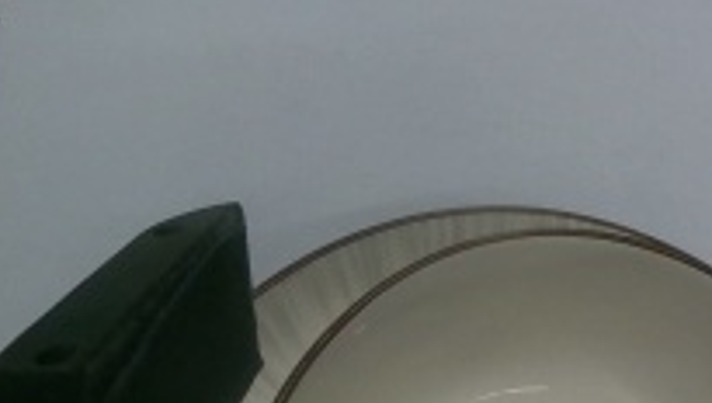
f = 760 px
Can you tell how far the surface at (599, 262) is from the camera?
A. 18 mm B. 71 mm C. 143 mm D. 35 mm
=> C.
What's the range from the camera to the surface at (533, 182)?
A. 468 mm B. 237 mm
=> B.
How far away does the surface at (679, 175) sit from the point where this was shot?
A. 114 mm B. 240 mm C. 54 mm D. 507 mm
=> B.
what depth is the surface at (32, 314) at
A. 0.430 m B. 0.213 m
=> B.
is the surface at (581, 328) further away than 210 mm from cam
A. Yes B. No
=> B.
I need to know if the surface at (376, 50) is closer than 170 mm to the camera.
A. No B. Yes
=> A.
